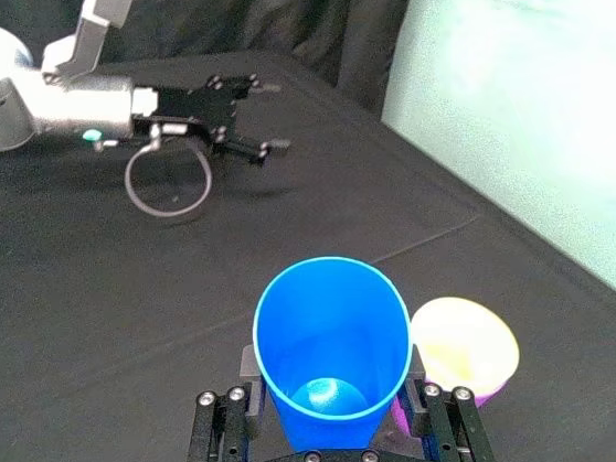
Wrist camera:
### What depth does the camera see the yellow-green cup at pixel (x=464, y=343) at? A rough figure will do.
about 27 centimetres

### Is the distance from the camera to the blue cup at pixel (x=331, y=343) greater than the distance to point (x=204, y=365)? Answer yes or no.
no

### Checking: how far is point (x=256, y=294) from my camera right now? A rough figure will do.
about 40 centimetres

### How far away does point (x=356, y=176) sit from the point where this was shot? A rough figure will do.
about 57 centimetres

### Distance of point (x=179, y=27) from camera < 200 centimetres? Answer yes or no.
yes

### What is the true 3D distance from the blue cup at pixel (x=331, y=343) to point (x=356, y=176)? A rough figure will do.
about 39 centimetres

